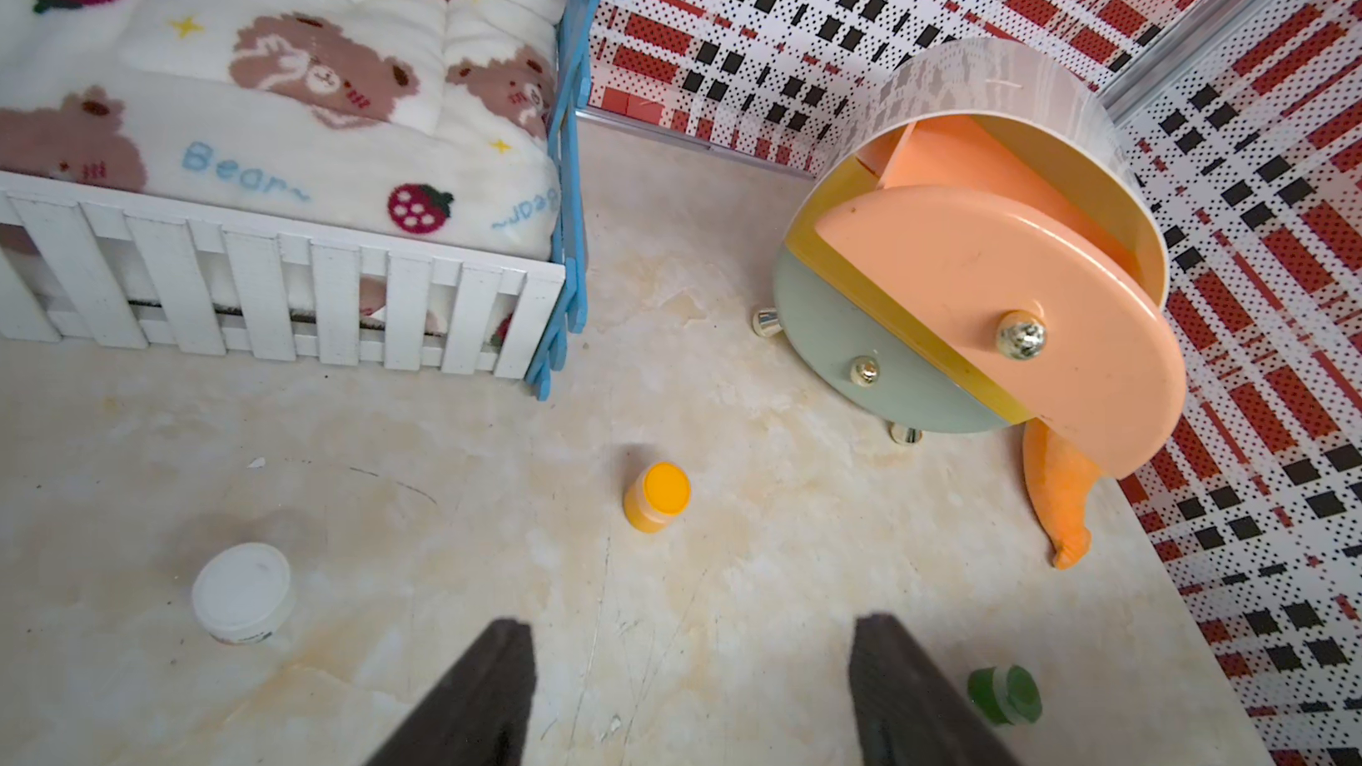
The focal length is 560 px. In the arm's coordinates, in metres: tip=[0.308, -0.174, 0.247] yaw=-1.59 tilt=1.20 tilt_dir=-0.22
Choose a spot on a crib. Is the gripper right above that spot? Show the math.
Crib: pixel (176, 229)
Spot straight below the gripper: (464, 759)
Gap right in the image: about -0.167 m
Gap up in the image: about 0.155 m
Image right, in the arm's axes = (cos(yaw), sin(yaw)) = (cos(-1.59), sin(-1.59)) = (-0.019, -1.000)
Image up, in the arm's axes = (-sin(yaw), cos(yaw)) = (1.000, -0.019)
Move = gap right * image right + gap up * image up = -0.167 * (-0.019, -1.000) + 0.155 * (1.000, -0.019) = (0.158, 0.164) m
Goal = tip + move = (0.308, -0.174) + (0.158, 0.164) = (0.466, -0.010) m
Distance to move = sqrt(0.158^2 + 0.164^2) = 0.228 m
Lined up (within 0.02 m)? 0.228 >= 0.02, so no
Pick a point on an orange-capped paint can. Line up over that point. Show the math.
Orange-capped paint can: pixel (659, 493)
Spot straight below the gripper: (464, 759)
Gap right in the image: about 0.079 m
Gap up in the image: about 0.122 m
Image right, in the arm's axes = (cos(yaw), sin(yaw)) = (cos(-1.59), sin(-1.59)) = (-0.019, -1.000)
Image up, in the arm's axes = (-sin(yaw), cos(yaw)) = (1.000, -0.019)
Move = gap right * image right + gap up * image up = 0.079 * (-0.019, -1.000) + 0.122 * (1.000, -0.019) = (0.120, -0.081) m
Goal = tip + move = (0.308, -0.174) + (0.120, -0.081) = (0.428, -0.255) m
Distance to move = sqrt(0.120^2 + (-0.081)^2) = 0.145 m
Lined up already (within 0.02 m)? 0.145 >= 0.02, so no
